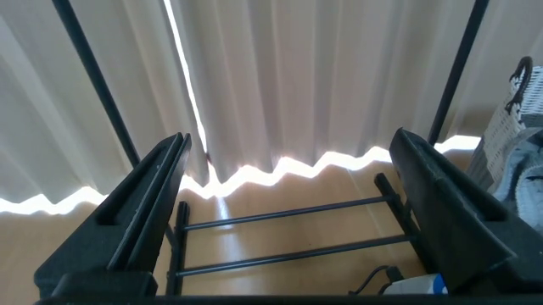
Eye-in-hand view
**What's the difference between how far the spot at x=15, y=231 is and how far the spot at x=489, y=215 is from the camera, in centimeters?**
85.2 cm

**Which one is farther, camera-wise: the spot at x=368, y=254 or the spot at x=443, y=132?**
the spot at x=443, y=132

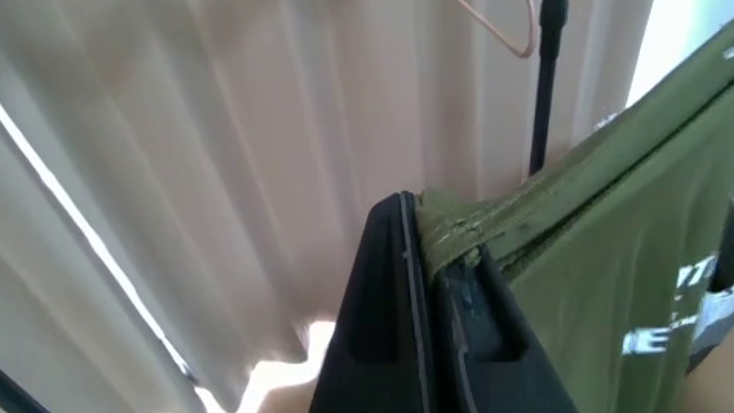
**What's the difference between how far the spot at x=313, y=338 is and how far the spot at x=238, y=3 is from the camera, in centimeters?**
46.0 cm

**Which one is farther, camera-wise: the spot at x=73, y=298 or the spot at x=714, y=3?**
the spot at x=714, y=3

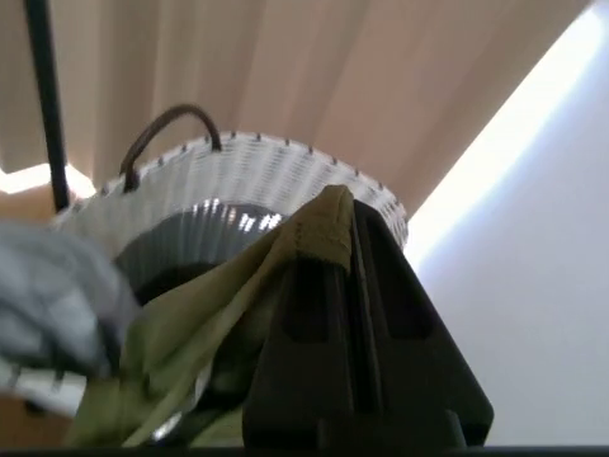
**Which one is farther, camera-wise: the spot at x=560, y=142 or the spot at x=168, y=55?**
the spot at x=168, y=55

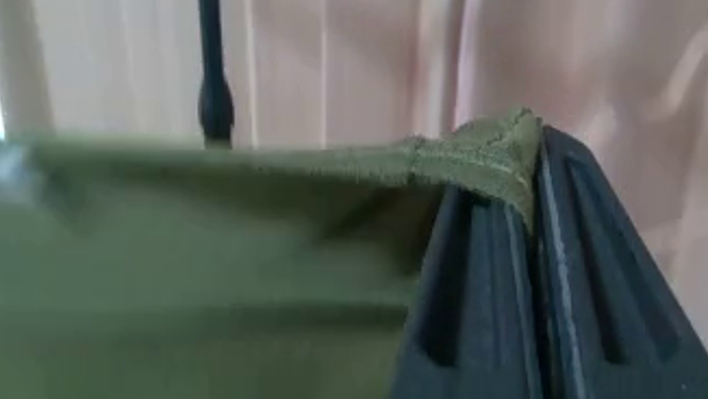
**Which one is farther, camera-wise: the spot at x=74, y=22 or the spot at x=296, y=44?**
the spot at x=74, y=22

